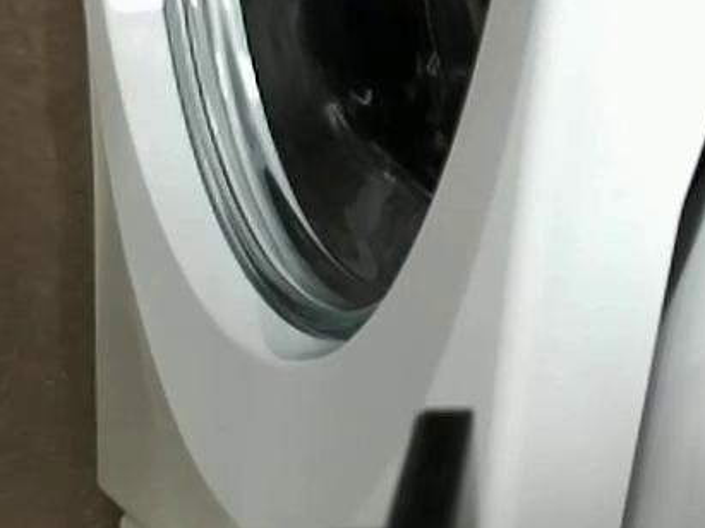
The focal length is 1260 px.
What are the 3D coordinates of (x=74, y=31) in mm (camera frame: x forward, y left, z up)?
(861, 174, 148)

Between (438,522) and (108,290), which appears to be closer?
(438,522)

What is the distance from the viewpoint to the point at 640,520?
0.250m

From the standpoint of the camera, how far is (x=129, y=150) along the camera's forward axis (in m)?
0.516

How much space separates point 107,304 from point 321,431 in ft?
1.713

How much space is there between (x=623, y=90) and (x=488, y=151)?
0.028 meters

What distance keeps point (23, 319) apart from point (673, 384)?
690mm

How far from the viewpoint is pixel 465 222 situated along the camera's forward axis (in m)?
0.239

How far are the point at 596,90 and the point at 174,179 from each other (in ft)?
1.031

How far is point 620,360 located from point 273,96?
12.26 inches

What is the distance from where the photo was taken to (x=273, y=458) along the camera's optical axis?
38.1cm

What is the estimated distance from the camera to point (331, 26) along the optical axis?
52.8cm

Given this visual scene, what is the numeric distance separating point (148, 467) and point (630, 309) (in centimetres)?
55.3

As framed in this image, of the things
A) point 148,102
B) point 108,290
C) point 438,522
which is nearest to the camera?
point 438,522

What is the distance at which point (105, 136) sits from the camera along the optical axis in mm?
536

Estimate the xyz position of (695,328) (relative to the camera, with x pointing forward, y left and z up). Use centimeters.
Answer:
(23.2, -6.5, -1.2)

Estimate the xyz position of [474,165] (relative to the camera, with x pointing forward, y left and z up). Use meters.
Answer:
(0.234, -0.023, 0.018)

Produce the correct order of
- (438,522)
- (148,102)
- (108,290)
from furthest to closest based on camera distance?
(108,290), (148,102), (438,522)

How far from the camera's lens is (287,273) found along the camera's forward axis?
0.463m

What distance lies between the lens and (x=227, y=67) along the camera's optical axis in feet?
1.716

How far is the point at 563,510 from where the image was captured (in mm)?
243

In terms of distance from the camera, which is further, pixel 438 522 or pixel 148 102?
pixel 148 102
